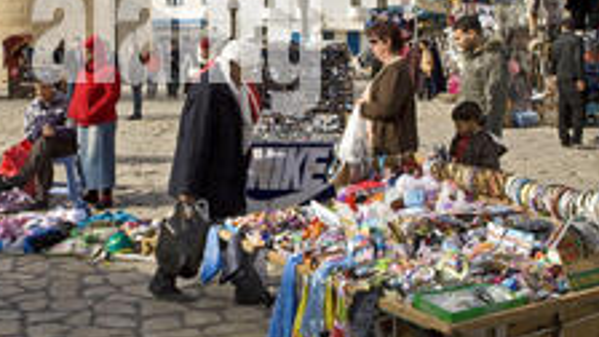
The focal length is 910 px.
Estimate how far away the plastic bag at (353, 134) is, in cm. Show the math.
Edges: (360, 106), (340, 162)
Physical size ≈ 33.9 cm
Size in the image = sqrt((360 - 340)^2 + (162 - 106)^2) = 59 px
Depth = focal length * physical size / size in the image = 910 * 33.9 / 59 = 522.9 cm
